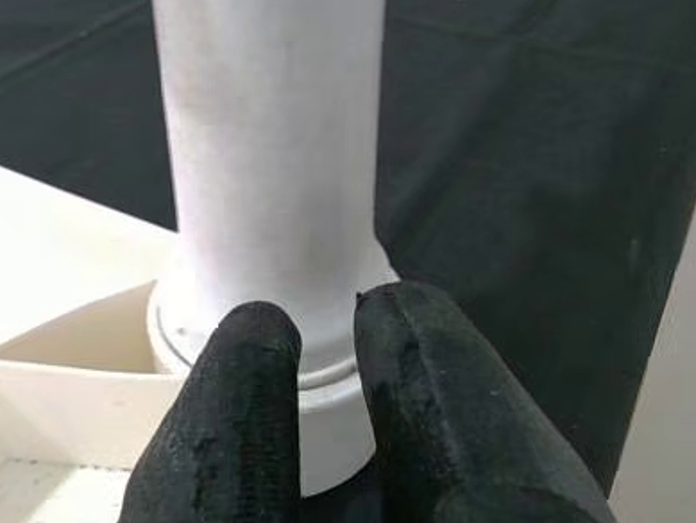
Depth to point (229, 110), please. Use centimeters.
~14.8 cm.
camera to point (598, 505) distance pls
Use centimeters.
~6.4 cm.
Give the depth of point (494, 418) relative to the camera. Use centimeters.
~6.8 cm.
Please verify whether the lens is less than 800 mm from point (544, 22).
Yes.
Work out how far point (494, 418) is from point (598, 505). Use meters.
~0.011 m.
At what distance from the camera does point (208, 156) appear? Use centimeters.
~15.6 cm.
